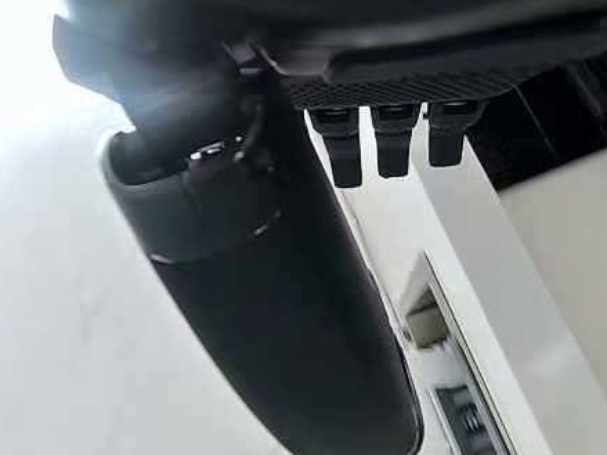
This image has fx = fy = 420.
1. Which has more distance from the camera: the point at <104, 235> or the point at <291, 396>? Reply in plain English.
The point at <104, 235> is deeper.
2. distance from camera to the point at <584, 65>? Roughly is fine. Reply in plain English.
Its depth is about 31 cm.
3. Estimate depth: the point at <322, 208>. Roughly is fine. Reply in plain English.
That's 7 cm.
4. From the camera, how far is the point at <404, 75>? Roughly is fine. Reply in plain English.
I'd estimate 6 cm.
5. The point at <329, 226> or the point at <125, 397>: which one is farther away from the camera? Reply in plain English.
The point at <125, 397> is further away.
